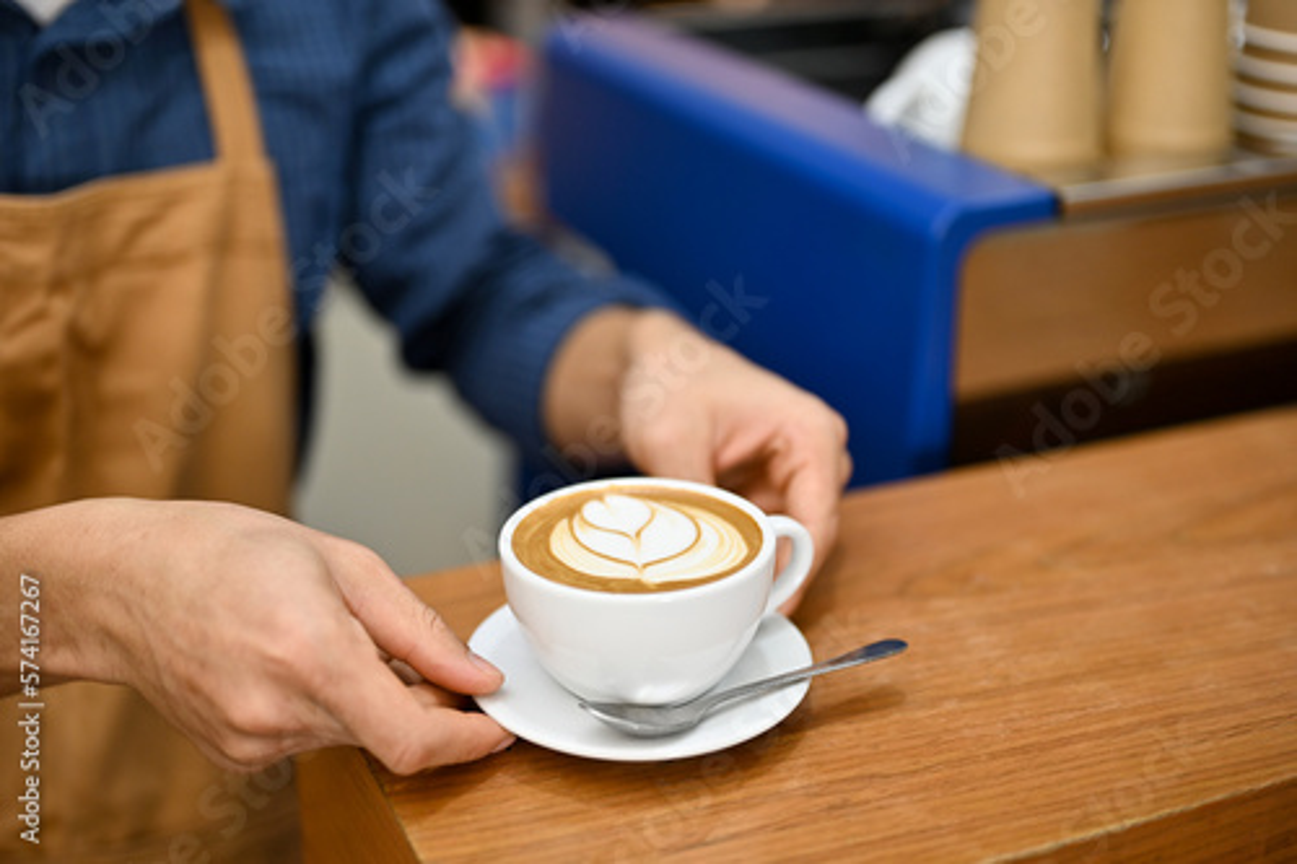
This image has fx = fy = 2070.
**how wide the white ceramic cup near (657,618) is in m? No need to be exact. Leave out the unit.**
0.12

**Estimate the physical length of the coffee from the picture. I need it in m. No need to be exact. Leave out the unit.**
0.11

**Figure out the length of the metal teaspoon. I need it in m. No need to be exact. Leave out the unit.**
0.13

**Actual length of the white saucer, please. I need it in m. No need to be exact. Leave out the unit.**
0.14

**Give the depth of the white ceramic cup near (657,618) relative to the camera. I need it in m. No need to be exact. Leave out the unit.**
0.85

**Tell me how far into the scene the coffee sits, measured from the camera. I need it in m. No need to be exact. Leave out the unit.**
0.90

